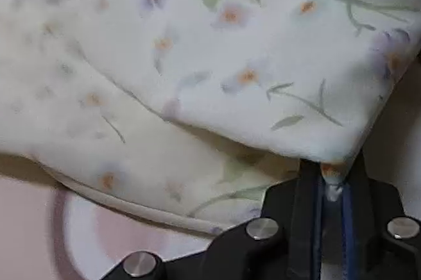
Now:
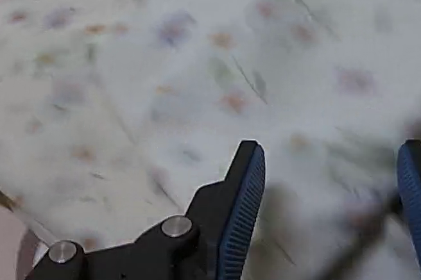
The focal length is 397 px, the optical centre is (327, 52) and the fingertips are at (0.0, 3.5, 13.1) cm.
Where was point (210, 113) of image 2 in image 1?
[209, 36]
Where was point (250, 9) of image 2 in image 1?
out of view
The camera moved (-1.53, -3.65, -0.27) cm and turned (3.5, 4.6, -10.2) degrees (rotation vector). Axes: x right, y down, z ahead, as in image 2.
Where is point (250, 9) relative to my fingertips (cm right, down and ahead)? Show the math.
In image 1: out of view, so can't triangulate
Estimated depth ≈ 20.2 cm
Right of the camera = (x − centre x) × depth ÷ focal length = (250 − 327) × 20.2 ÷ 397 = -3.9 cm
Down from the camera = (y − centre y) × depth ÷ focal length = (9 − 52) × 20.2 ÷ 397 = -2.2 cm
Offset = (right, down, depth) − fingertips = (-3.9, -2.2, 20.2) − (0.0, 3.5, 13.1) = (-3.9, -5.7, 7.1) cm
Is that point where the fingertips would close? no
